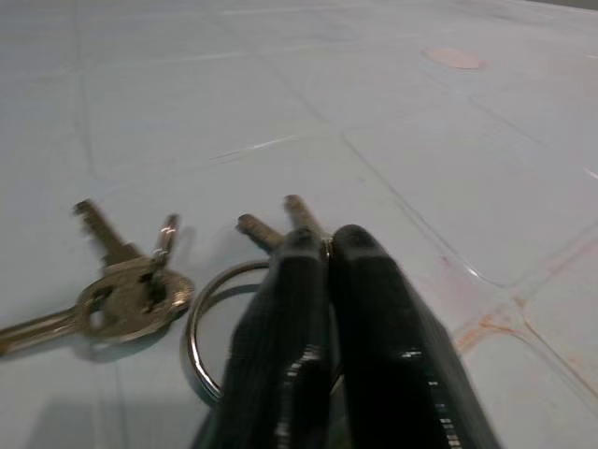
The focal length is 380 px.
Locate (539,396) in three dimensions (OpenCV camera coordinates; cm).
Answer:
(6.0, 4.3, 9.4)

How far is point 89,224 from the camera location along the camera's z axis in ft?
0.393

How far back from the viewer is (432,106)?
216 millimetres

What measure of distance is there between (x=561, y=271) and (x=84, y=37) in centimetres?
28.0

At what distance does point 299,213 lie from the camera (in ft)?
0.441

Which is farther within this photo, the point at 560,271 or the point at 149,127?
the point at 149,127

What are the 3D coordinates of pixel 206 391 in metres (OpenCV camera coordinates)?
(-0.022, 0.039, 0.088)

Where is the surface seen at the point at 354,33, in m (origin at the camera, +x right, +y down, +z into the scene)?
(0.044, -0.154, 0.309)

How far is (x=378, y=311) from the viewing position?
0.218 feet

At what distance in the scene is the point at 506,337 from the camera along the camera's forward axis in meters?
0.106

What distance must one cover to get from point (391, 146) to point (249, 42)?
14.7 cm

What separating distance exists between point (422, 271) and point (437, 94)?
0.151 meters

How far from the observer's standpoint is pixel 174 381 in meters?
0.091

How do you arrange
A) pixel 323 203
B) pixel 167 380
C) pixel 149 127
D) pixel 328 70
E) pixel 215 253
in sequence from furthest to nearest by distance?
pixel 328 70 → pixel 149 127 → pixel 323 203 → pixel 215 253 → pixel 167 380

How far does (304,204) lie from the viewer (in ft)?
0.452

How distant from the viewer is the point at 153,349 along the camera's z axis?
0.097 m

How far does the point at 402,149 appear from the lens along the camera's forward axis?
0.574ft

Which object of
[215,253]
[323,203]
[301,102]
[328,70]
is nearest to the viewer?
[215,253]

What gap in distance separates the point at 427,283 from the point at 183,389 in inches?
2.96

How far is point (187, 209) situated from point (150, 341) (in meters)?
0.047

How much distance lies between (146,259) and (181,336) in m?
0.026

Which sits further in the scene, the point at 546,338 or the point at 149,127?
the point at 149,127

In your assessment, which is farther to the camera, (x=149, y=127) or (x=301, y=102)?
(x=301, y=102)
